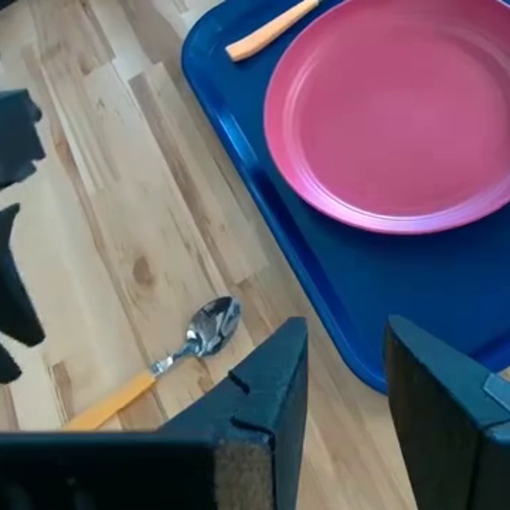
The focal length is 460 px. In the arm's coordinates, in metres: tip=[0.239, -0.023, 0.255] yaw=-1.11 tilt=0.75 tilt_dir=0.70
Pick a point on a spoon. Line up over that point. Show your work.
Spoon: at (214, 320)
Going straight down, the gripper lands at: (395, 400)
Offset right in the picture ≈ -0.150 m
Offset up in the picture ≈ 0.068 m
Picture right, in the arm's axes = (cos(yaw), sin(yaw)) = (cos(-1.11), sin(-1.11)) = (0.445, -0.896)
Picture up, in the arm's axes = (-sin(yaw), cos(yaw)) = (0.896, 0.445)
Move = offset right × picture right + offset up × picture up = -0.150 × (0.445, -0.896) + 0.068 × (0.896, 0.445) = (-0.006, 0.165) m
New position = tip + move = (0.239, -0.023) + (-0.006, 0.165) = (0.233, 0.142) m
Distance to move = √((-0.006)² + 0.165²) = 0.165 m
Already lined up (within 0.02 m)? 0.165 ≥ 0.02, so no
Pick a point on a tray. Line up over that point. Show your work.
Tray: at (503, 281)
Going straight down, the gripper lands at: (395, 400)
Offset right in the picture ≈ 0.091 m
Offset up in the picture ≈ 0.090 m
Picture right, in the arm's axes = (cos(yaw), sin(yaw)) = (cos(-1.11), sin(-1.11)) = (0.445, -0.896)
Picture up, in the arm's axes = (-sin(yaw), cos(yaw)) = (0.896, 0.445)
Move = offset right × picture right + offset up × picture up = 0.091 × (0.445, -0.896) + 0.090 × (0.896, 0.445) = (0.121, -0.041) m
New position = tip + move = (0.239, -0.023) + (0.121, -0.041) = (0.360, -0.064) m
Distance to move = √(0.121² + (-0.041)²) = 0.128 m
Already lined up (within 0.02 m)? 0.128 ≥ 0.02, so no
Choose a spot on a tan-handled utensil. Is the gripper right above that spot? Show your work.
Tan-handled utensil: at (245, 48)
Going straight down, the gripper lands at: (395, 400)
Offset right in the picture ≈ -0.128 m
Offset up in the picture ≈ 0.350 m
Picture right, in the arm's axes = (cos(yaw), sin(yaw)) = (cos(-1.11), sin(-1.11)) = (0.445, -0.896)
Picture up, in the arm's axes = (-sin(yaw), cos(yaw)) = (0.896, 0.445)
Move = offset right × picture right + offset up × picture up = -0.128 × (0.445, -0.896) + 0.350 × (0.896, 0.445) = (0.257, 0.270) m
New position = tip + move = (0.239, -0.023) + (0.257, 0.270) = (0.496, 0.247) m
Distance to move = √(0.257² + 0.270²) = 0.373 m
Lined up (within 0.02 m)? 0.373 ≥ 0.02, so no
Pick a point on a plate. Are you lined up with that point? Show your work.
Plate: at (415, 106)
Going straight down, the gripper lands at: (395, 400)
Offset right in the picture ≈ 0.037 m
Offset up in the picture ≈ 0.256 m
Picture right, in the arm's axes = (cos(yaw), sin(yaw)) = (cos(-1.11), sin(-1.11)) = (0.445, -0.896)
Picture up, in the arm's axes = (-sin(yaw), cos(yaw)) = (0.896, 0.445)
Move = offset right × picture right + offset up × picture up = 0.037 × (0.445, -0.896) + 0.256 × (0.896, 0.445) = (0.246, 0.081) m
New position = tip + move = (0.239, -0.023) + (0.246, 0.081) = (0.485, 0.058) m
Distance to move = √(0.246² + 0.081²) = 0.259 m
Lined up (within 0.02 m)? 0.259 ≥ 0.02, so no
